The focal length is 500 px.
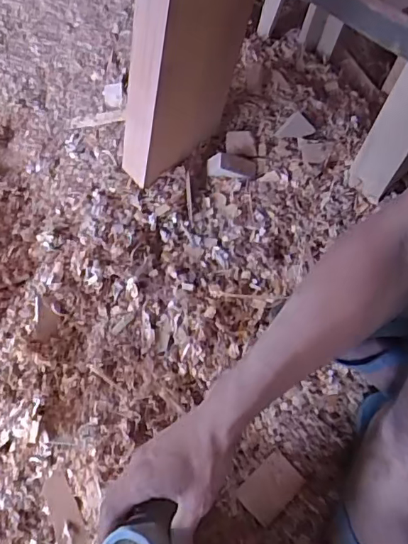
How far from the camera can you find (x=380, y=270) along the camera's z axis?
406 millimetres

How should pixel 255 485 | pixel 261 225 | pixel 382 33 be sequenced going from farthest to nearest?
pixel 261 225
pixel 255 485
pixel 382 33

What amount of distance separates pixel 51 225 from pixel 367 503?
464mm

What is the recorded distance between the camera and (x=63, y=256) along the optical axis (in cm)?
60.1

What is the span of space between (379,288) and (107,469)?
1.052 ft

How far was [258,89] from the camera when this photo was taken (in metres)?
0.698

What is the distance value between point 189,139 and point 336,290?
0.313m

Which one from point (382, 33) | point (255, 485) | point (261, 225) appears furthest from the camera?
point (261, 225)

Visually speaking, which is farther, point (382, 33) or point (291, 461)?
point (291, 461)

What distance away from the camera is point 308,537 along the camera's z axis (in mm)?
520

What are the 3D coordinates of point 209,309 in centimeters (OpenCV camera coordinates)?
(0.7, 4.3, 58.4)

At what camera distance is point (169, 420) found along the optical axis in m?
0.550

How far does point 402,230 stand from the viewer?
1.293ft

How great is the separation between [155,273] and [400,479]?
0.329 metres

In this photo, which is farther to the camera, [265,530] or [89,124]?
[89,124]

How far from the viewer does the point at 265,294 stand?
0.608m

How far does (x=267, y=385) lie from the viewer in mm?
426

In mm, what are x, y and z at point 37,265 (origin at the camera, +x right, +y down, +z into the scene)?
(-201, -8, 604)

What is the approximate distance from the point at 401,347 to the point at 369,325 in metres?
0.103

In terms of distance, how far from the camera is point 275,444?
1.793 ft

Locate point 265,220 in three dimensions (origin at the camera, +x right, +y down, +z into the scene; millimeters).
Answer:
(78, -66, 635)

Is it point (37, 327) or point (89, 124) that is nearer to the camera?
point (37, 327)

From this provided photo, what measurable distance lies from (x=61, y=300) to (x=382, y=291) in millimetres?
356
